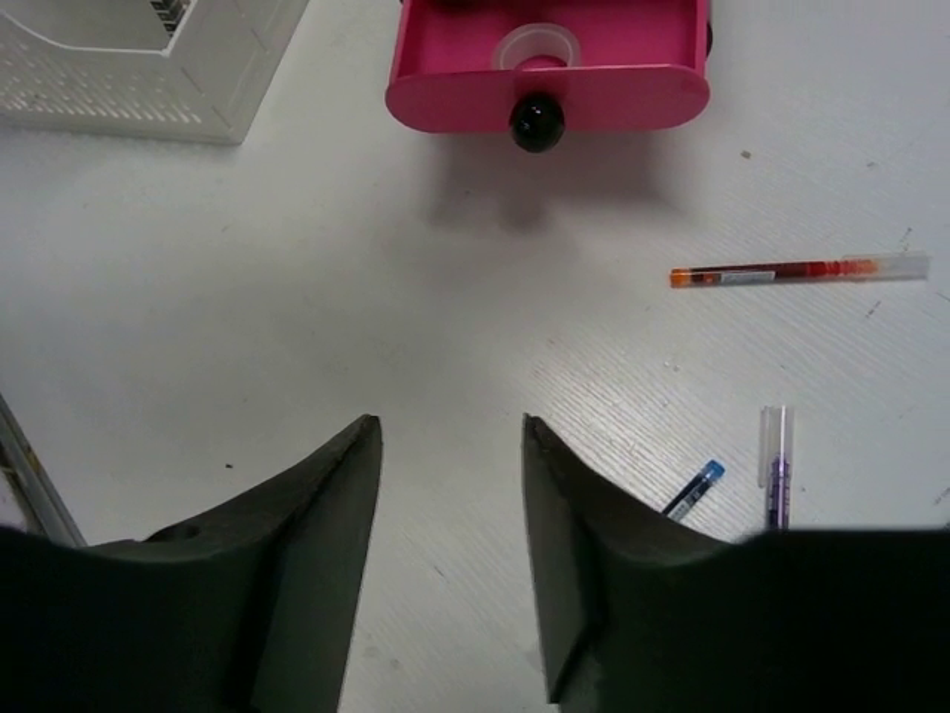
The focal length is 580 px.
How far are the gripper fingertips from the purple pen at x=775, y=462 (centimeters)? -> 23.3 centimeters.
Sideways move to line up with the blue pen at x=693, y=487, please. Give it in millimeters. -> It's 122 millimeters right.
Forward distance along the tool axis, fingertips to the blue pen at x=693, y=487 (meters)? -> The blue pen at x=693, y=487 is 0.063 meters ahead.
